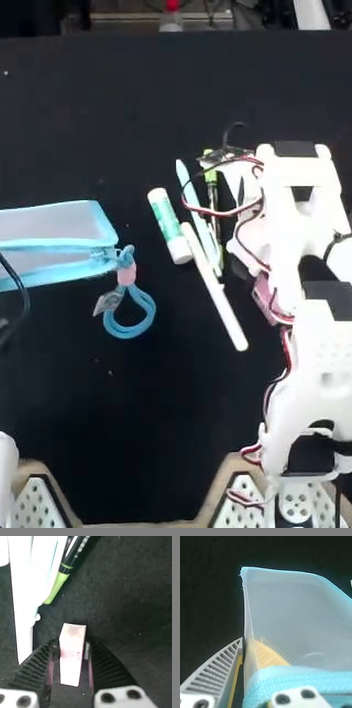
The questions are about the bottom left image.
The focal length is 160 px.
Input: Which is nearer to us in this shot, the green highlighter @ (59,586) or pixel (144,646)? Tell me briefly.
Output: I'd say the green highlighter @ (59,586).
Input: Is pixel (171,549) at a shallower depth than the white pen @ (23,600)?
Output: yes
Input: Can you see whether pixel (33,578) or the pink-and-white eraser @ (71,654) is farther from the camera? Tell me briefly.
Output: The pink-and-white eraser @ (71,654) sits farther back.
